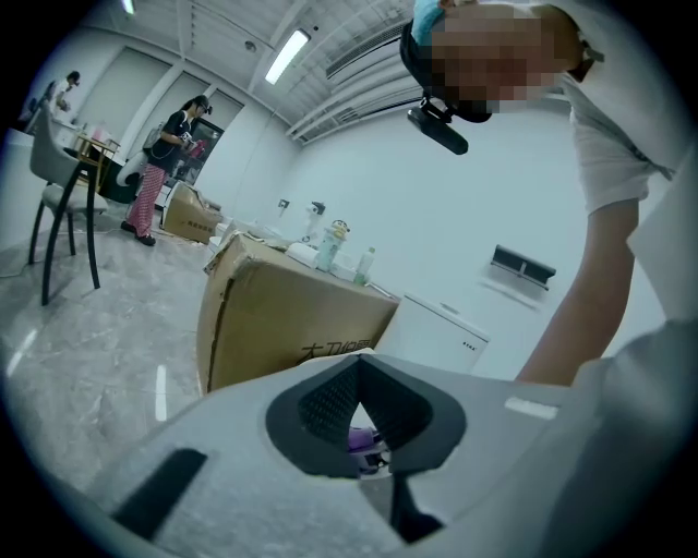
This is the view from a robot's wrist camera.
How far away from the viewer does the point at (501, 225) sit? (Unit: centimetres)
66.7
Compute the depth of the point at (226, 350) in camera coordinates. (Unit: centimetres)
28.8
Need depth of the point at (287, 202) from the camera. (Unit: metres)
2.452
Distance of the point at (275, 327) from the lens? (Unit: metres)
0.356
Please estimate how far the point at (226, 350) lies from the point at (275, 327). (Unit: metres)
0.124
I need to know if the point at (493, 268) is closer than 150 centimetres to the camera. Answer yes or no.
yes
